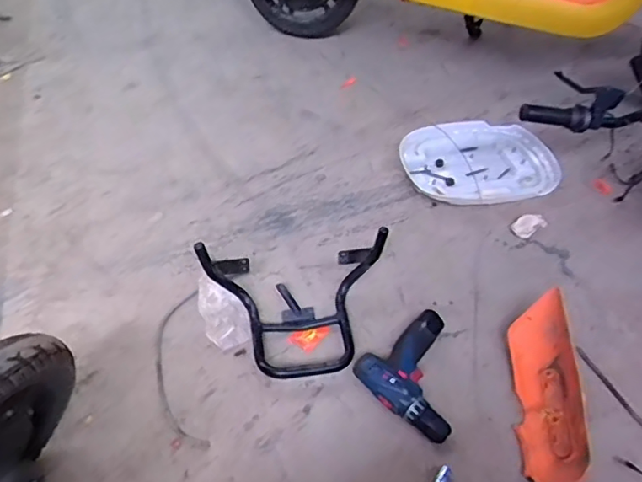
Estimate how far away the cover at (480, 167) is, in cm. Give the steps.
Edge pixels: (404, 171), (556, 159)
Physical span ≈ 36.8 cm
Span in pixels = sqrt((556 - 404)^2 + (171 - 159)^2) = 152 px
Focal length ≈ 550 px
Distance from the camera = focal length * physical span / span in pixels = 550 * 36.8 / 152 = 133.2 cm
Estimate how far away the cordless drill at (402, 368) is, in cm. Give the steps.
Edge pixels: (431, 309), (431, 442)
Physical span ≈ 22.2 cm
Span in pixels = 442 - 309 = 133 px
Distance from the camera = focal length * physical span / span in pixels = 550 * 22.2 / 133 = 91.8 cm
